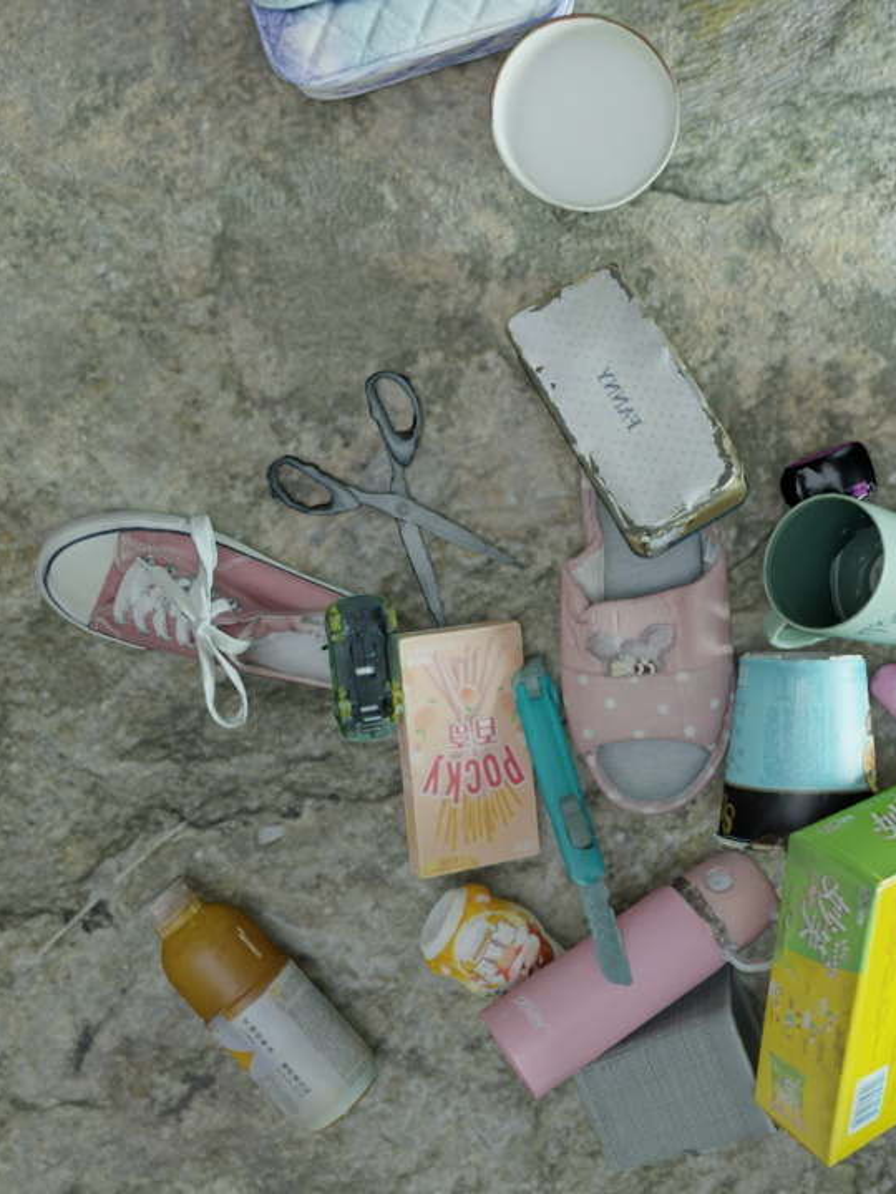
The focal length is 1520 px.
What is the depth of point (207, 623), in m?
0.916
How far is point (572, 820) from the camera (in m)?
0.950
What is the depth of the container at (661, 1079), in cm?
99.7
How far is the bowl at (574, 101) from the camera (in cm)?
92.8
